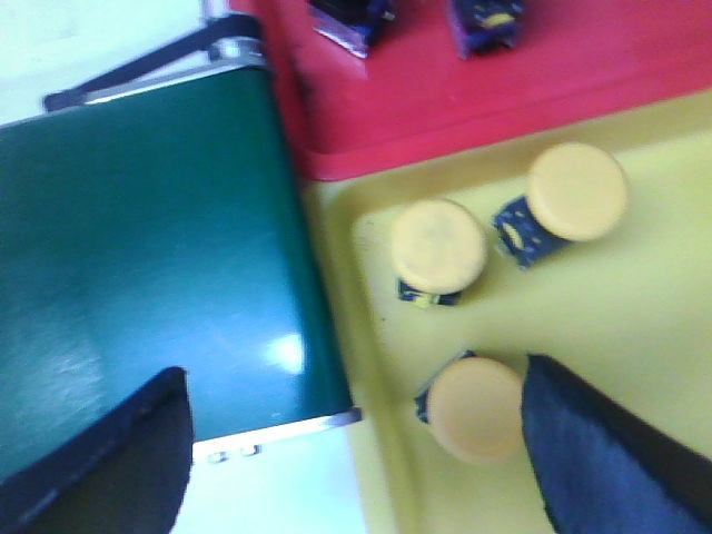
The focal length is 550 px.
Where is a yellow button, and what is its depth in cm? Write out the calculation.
Position in the image: (576, 189)
Edge pixels: (527, 191), (626, 191)
Size in the image = 626 - 527 = 99 px
True size ~ 3.6 cm
Distance from the camera = focal length * true size / size in the image = 550 * 3.6 / 99 = 20.0 cm
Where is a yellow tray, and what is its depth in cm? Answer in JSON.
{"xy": [616, 306], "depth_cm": 28.0}
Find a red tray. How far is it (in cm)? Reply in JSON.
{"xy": [592, 58], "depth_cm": 30.1}
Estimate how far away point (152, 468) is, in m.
0.094
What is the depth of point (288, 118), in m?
0.275
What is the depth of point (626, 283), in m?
0.282
